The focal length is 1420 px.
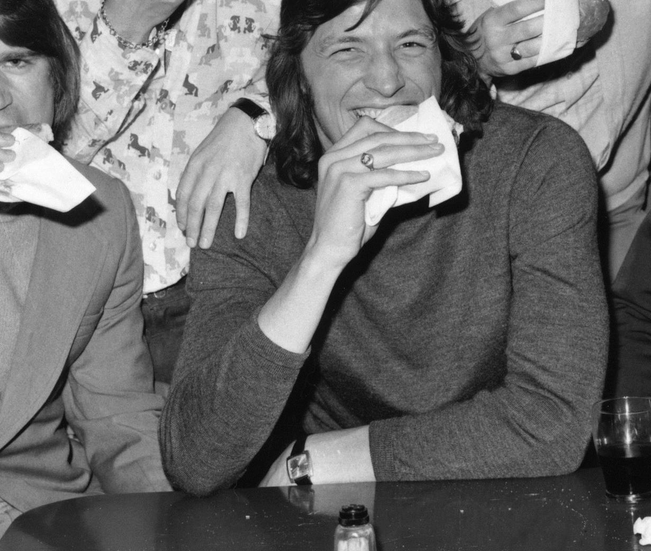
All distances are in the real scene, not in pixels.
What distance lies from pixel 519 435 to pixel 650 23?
1.26 meters

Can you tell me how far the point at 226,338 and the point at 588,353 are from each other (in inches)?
24.4

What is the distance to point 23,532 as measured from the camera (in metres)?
2.19

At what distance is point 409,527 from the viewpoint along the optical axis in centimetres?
210

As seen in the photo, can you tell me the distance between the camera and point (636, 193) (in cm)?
344

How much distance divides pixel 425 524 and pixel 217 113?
123 centimetres

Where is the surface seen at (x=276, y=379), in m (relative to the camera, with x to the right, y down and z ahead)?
(-0.08, 0.17, 2.28)

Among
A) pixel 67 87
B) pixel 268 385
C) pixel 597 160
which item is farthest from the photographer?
pixel 597 160

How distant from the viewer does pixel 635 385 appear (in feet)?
9.36

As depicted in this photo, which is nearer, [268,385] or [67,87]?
[268,385]

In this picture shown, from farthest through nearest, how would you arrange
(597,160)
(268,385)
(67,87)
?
(597,160) → (67,87) → (268,385)

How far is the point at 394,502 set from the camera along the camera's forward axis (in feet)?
7.25

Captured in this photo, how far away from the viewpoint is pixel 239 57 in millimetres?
3066

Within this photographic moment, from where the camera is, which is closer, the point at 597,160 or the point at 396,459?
the point at 396,459

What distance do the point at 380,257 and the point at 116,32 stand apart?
76 centimetres

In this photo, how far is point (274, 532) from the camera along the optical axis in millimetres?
2121

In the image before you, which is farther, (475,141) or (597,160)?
(597,160)

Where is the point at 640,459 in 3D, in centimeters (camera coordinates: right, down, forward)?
(47, 27, 213)

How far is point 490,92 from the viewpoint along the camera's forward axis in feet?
8.76

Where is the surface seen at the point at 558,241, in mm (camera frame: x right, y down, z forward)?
(409, -60, 2481)

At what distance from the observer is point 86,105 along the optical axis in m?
2.92

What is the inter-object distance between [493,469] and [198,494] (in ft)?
1.58

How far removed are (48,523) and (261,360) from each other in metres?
0.41
